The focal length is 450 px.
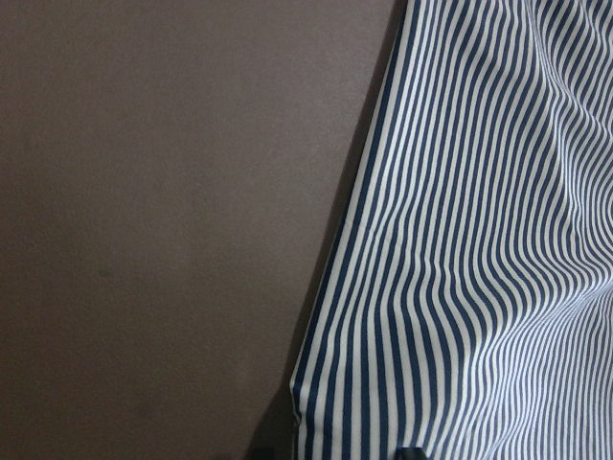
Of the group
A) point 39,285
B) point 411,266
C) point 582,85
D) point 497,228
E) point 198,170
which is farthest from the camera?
point 582,85

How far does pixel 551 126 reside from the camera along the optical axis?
24.8cm

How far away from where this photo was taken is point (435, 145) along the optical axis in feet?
0.695

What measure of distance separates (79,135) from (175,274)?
0.174 feet

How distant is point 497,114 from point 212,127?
0.158 m

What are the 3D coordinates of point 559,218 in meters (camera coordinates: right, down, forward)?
(0.143, -0.008, 0.251)

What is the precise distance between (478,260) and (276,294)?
108mm

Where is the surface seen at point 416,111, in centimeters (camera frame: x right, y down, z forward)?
(5.1, -5.6, 20.8)

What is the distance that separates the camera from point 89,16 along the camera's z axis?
0.143 m

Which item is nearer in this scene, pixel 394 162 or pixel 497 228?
pixel 394 162

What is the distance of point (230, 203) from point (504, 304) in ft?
0.453

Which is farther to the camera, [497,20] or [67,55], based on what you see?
[497,20]

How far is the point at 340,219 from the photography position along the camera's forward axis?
18.4 centimetres

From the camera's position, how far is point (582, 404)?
9.91 inches

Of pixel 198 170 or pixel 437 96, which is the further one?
pixel 437 96

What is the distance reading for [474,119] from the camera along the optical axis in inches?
9.01

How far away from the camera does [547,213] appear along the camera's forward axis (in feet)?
0.810

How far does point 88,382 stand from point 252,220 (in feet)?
0.244

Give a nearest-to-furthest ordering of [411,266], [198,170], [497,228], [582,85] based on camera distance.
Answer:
[198,170] → [411,266] → [497,228] → [582,85]

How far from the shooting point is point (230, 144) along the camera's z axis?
0.536 ft

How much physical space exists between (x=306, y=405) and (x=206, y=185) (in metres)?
0.089

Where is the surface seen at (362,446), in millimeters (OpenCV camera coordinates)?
(20, 77, 161)

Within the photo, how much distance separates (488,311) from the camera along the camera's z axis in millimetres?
205
